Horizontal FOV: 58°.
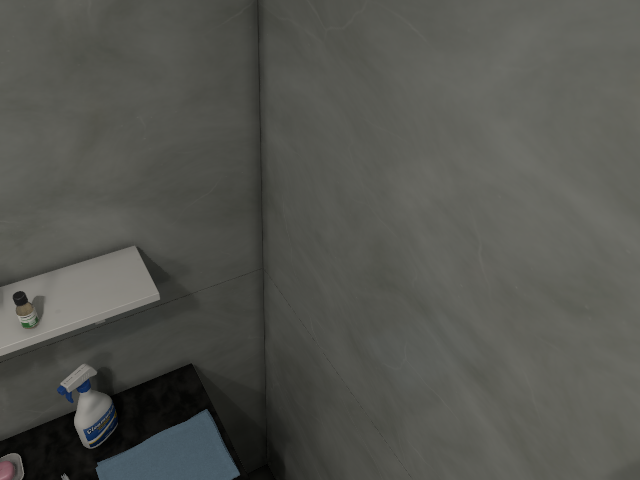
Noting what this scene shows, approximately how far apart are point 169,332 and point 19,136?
70.2cm

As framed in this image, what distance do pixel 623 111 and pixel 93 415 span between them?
1.35m

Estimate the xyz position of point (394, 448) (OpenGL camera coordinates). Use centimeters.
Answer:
(15.7, -43.8, -122.4)

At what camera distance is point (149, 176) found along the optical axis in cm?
125.3

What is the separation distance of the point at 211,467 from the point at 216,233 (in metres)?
0.59

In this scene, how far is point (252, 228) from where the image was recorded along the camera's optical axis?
4.951 ft

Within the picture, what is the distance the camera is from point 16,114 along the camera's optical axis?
1.03 m

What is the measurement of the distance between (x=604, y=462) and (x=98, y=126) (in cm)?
100.5

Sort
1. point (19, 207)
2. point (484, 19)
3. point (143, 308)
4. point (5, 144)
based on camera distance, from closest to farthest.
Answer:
point (484, 19) → point (5, 144) → point (19, 207) → point (143, 308)

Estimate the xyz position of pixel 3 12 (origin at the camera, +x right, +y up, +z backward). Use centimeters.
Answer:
(-50.4, 36.2, -92.7)

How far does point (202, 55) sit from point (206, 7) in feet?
0.30

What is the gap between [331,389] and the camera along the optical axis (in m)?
1.45

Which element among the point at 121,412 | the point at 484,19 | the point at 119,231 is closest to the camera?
the point at 484,19

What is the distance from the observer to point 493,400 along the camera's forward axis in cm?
86.0

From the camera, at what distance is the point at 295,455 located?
1944 millimetres

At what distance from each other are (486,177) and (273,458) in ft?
5.96

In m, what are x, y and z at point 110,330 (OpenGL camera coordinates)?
(-0.529, -0.229, -1.471)

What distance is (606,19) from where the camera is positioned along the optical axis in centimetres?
52.6

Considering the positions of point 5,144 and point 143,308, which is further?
point 143,308

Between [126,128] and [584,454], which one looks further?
[126,128]

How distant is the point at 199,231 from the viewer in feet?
4.67

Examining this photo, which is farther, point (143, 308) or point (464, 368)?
point (143, 308)

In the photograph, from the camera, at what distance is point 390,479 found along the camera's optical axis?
129.4cm
